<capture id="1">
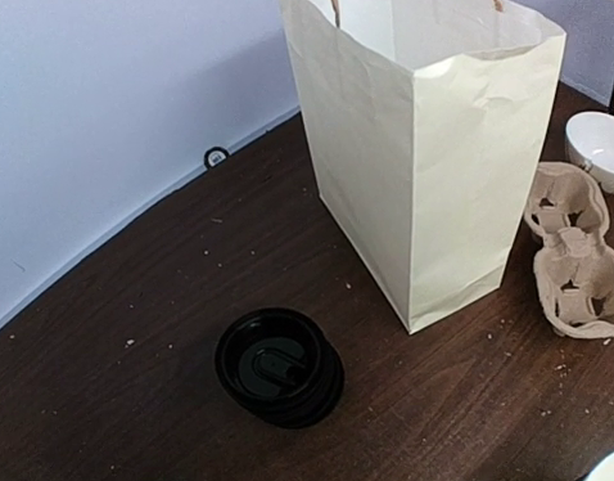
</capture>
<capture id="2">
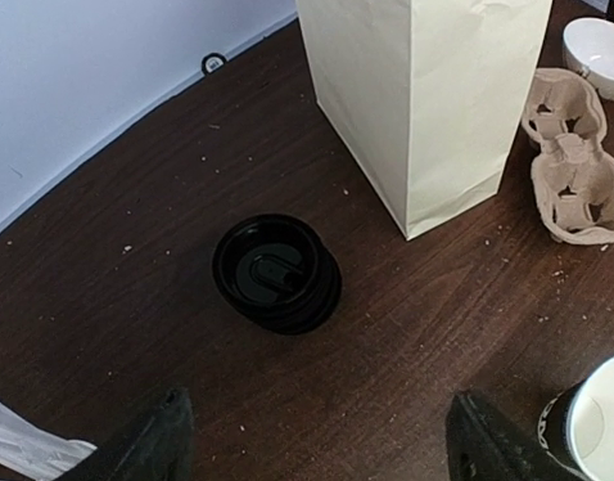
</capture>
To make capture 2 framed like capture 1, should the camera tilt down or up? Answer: Up.
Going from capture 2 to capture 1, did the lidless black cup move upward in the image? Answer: No.
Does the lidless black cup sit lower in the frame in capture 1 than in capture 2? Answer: Yes.
